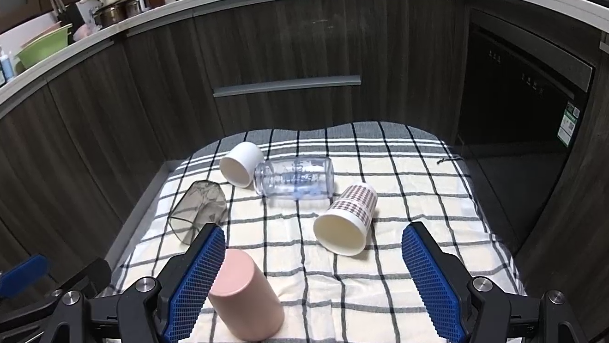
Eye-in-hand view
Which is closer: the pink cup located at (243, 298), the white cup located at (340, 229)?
It's the pink cup.
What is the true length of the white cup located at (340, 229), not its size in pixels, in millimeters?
Roughly 103 mm.
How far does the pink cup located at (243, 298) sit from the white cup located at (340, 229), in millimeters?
My estimate is 158 mm.
